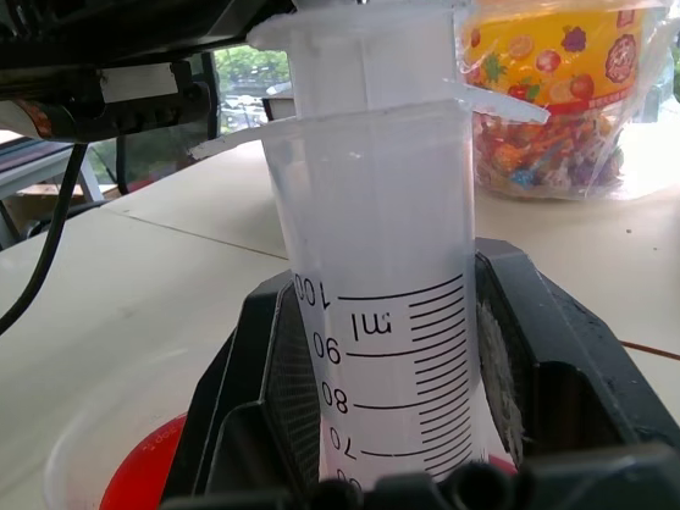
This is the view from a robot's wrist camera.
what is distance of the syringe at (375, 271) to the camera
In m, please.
Its depth is about 0.076m.
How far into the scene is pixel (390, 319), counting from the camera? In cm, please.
Its depth is about 7.9cm.
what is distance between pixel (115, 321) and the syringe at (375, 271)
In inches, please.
My estimate is 12.9in.
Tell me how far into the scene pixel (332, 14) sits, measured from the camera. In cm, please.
6.8cm or so.
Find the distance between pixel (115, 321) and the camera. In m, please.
Around 0.351m.
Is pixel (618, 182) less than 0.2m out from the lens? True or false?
False
